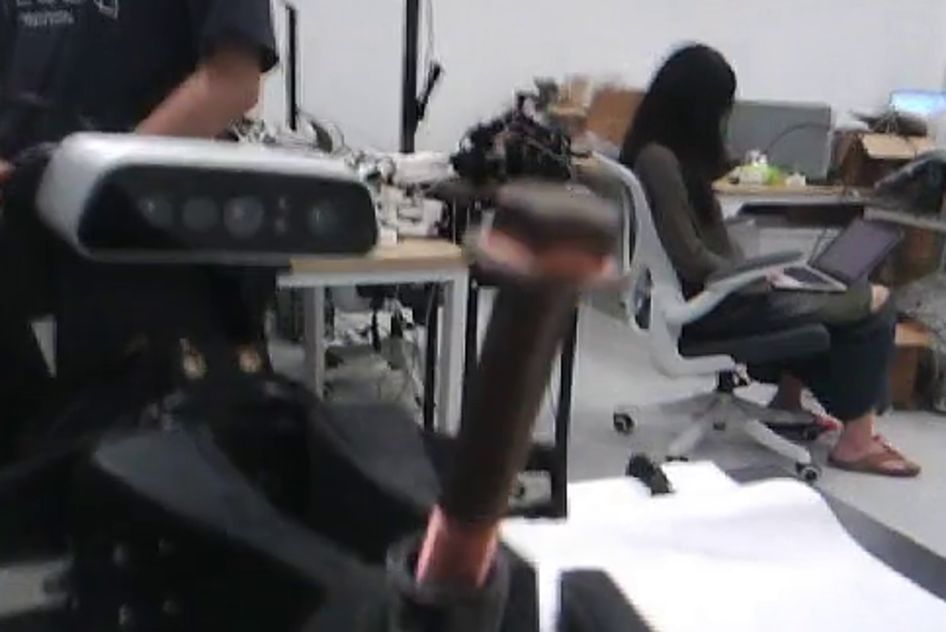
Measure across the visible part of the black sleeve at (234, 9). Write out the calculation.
Actual size ≈ 10.3 cm
Edge pixels: (189, 16), (271, 4)
Size in the image = √((271 - 189)² + (16 - 4)²) = 83 px
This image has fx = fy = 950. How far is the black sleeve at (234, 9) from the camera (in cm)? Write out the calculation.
Depth = focal length · actual size / size in the image = 950 · 10.3 / 83 = 117.9 cm
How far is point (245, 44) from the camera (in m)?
1.208
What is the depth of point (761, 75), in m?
4.789
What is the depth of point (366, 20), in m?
3.957
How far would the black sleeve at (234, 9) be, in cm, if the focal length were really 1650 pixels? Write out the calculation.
Depth = focal length · actual size / size in the image = 1650 · 10.3 / 83 = 204.8 cm
